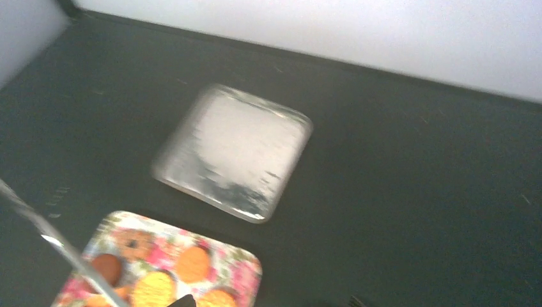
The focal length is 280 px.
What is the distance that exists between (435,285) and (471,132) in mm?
235

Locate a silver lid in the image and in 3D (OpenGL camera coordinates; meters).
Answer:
(233, 150), at (-0.051, 0.006, -0.414)

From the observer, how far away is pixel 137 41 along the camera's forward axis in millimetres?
557

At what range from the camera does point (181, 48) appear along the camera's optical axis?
53.8 centimetres

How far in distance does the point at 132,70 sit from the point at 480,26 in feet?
1.873

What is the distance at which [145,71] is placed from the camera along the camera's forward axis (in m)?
0.513

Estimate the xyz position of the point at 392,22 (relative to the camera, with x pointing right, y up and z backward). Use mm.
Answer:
(193, 205, -427)

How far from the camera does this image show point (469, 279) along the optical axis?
31.5 cm

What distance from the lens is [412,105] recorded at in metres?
0.439

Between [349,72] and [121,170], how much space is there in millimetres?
404

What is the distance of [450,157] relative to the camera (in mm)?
392

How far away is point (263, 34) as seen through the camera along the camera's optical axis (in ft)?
1.745

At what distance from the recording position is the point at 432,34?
42.1 centimetres

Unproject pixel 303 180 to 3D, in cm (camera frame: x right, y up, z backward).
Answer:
(4.9, -3.6, -38.8)

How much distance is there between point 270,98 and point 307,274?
0.276m

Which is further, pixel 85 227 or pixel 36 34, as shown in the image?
pixel 36 34

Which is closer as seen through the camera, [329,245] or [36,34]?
[329,245]

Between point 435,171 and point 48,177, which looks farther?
point 48,177
